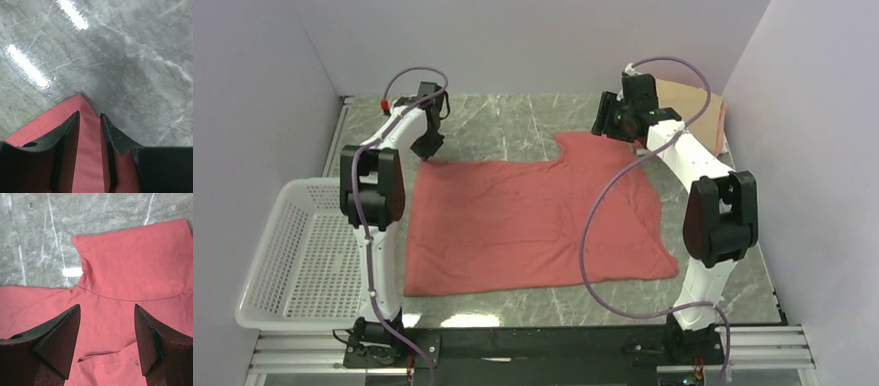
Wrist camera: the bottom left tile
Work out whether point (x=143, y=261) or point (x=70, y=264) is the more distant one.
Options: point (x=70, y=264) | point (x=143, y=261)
point (x=70, y=264)
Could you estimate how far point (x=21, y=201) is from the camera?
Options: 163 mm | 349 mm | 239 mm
349 mm
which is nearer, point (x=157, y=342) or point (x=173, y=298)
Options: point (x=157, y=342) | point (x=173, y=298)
point (x=157, y=342)
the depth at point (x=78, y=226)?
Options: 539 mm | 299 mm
299 mm
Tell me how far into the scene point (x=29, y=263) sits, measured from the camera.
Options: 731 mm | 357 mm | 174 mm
357 mm
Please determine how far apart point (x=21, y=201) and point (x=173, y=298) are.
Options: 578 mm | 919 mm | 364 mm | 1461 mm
364 mm
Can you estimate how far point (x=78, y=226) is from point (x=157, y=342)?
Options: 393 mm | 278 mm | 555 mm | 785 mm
278 mm
